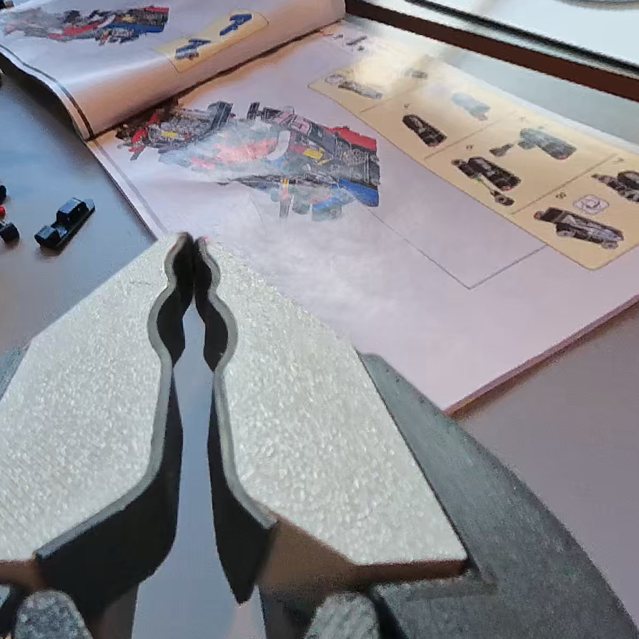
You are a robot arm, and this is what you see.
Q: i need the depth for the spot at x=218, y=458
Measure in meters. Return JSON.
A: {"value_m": 0.080}
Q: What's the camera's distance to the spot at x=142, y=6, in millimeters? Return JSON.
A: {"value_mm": 407}
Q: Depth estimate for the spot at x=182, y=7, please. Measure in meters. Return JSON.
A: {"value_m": 0.390}
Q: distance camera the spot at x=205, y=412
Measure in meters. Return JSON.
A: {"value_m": 0.201}
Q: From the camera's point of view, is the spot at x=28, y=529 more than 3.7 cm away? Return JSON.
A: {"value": true}
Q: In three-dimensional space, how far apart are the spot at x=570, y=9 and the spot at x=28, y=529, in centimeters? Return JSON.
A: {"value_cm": 40.8}
